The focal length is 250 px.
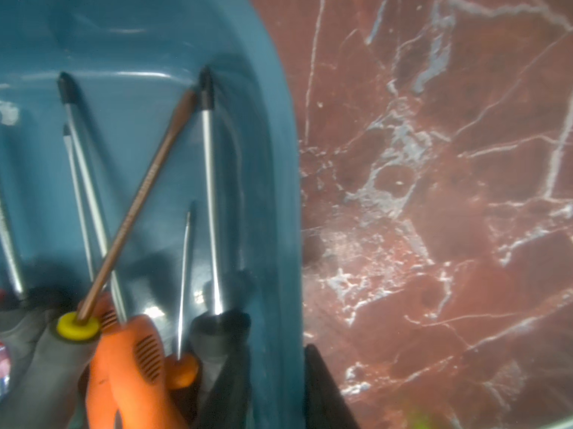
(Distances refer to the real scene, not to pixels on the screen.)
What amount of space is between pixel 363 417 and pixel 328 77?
0.619ft

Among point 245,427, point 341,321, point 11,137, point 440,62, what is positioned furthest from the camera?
point 341,321

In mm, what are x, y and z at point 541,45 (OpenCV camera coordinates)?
(120, -75, 126)

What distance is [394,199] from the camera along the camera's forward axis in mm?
134

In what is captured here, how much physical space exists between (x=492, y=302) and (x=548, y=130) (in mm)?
92

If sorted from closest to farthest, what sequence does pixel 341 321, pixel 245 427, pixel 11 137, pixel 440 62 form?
pixel 245 427
pixel 11 137
pixel 440 62
pixel 341 321

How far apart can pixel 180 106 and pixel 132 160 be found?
31mm

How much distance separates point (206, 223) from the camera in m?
0.118

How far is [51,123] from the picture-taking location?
99 millimetres

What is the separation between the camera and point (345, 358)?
0.500ft

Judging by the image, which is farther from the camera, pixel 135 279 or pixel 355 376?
pixel 355 376

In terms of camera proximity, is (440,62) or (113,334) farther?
(440,62)

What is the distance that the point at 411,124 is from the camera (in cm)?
12.6

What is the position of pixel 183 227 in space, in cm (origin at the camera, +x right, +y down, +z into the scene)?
(-4.9, 0.6, 11.6)

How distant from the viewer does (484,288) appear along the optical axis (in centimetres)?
15.4

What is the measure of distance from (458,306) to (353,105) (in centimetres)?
12.5

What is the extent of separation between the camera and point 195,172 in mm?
112

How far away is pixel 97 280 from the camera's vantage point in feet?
0.310

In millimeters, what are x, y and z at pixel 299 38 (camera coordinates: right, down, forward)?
(5, -72, 111)

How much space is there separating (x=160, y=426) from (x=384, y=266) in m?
0.123

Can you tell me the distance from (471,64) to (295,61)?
0.275ft

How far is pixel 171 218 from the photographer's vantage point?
0.115 m

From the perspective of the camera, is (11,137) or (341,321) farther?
(341,321)
